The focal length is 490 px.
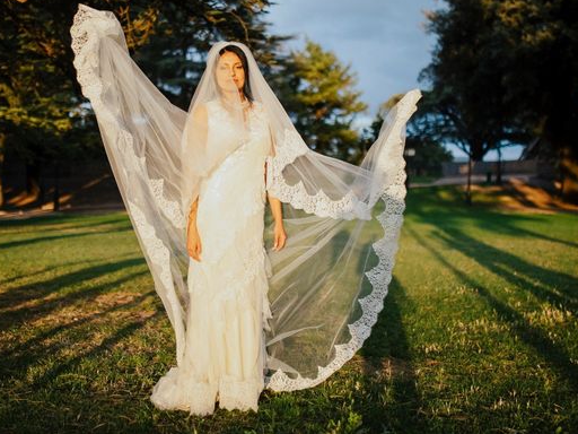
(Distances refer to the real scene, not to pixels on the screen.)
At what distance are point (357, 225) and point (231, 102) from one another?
158 centimetres

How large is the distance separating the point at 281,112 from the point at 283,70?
33.6 meters

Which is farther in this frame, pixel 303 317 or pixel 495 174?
pixel 495 174

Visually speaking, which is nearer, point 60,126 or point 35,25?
point 35,25

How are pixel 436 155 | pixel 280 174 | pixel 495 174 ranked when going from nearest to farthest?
pixel 280 174, pixel 495 174, pixel 436 155

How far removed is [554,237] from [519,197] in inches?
748

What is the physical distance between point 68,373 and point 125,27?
21.2ft

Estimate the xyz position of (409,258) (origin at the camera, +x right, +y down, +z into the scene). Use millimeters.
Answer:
(2827, 965, 11690)

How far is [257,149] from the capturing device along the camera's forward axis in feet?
13.1

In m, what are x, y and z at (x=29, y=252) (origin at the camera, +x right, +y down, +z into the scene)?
(-6.47, 0.89, 12.21)

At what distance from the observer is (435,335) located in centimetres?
574

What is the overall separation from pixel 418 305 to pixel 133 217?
185 inches

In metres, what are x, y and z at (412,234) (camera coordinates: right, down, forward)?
(4.17, 0.58, 16.75)

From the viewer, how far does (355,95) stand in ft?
151

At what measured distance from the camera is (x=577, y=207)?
28.6m

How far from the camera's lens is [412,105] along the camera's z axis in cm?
422

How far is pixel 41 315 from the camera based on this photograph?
6467 millimetres

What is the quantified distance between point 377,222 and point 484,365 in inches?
68.1

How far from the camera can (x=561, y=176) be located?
3233 centimetres

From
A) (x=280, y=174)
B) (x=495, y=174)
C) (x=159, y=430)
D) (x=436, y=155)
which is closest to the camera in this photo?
(x=159, y=430)

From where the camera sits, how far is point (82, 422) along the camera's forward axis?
3.63 metres

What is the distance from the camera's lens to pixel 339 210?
14.3ft

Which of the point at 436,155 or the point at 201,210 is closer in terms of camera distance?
the point at 201,210
